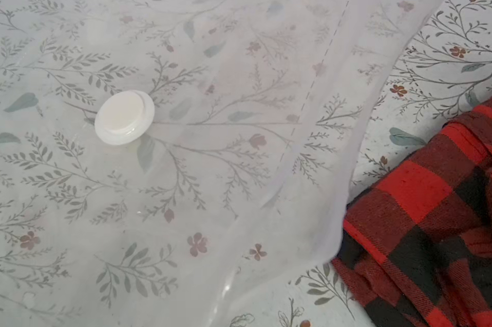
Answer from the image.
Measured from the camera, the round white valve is 309 millimeters away.
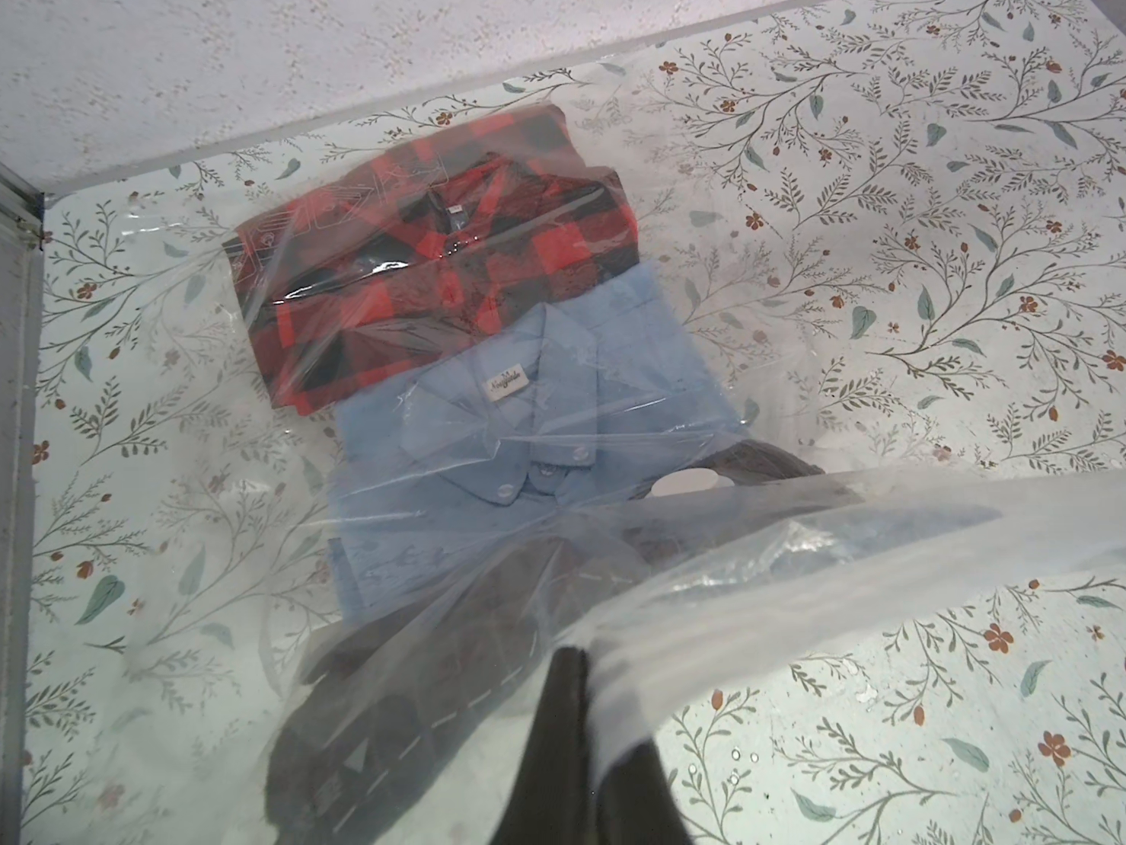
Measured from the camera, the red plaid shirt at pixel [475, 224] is 439 millimeters away.
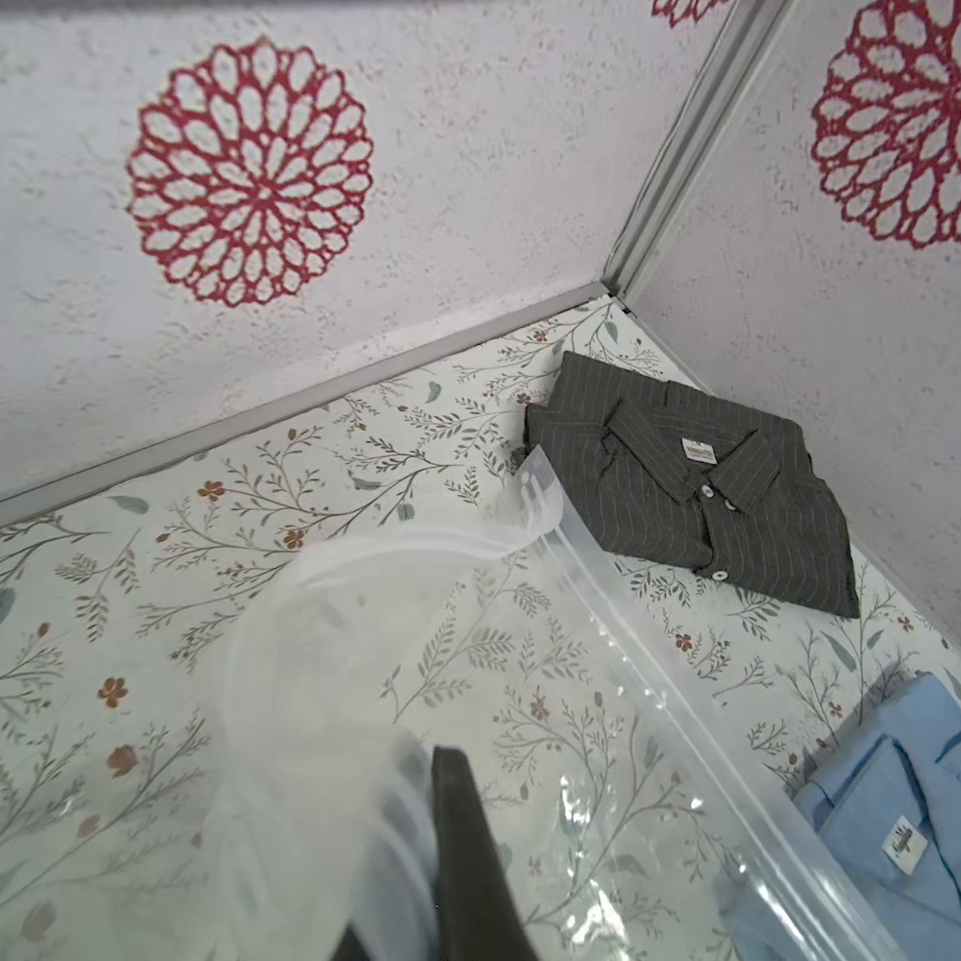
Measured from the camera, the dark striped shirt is 472 millimeters away.
